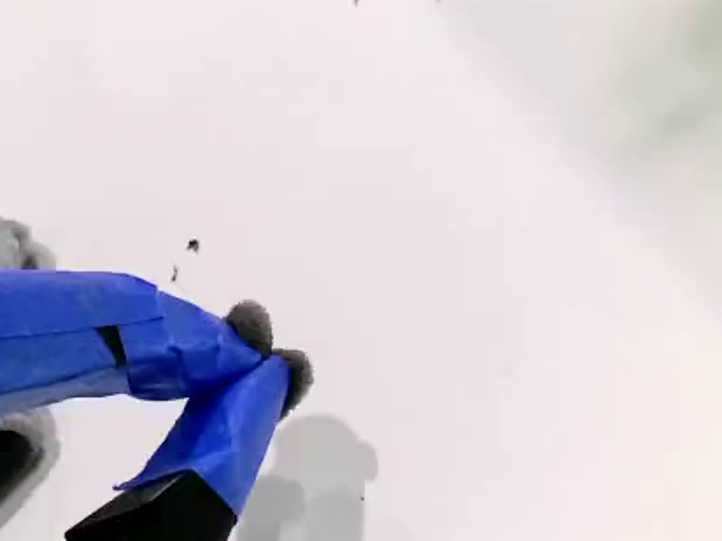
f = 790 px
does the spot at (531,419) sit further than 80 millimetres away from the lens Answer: Yes
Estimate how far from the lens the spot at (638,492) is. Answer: 145 millimetres
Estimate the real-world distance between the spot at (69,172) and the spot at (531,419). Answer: 134 millimetres
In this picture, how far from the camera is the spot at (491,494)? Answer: 153 millimetres
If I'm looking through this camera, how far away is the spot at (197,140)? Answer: 200 millimetres
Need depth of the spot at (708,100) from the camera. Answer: 165 millimetres
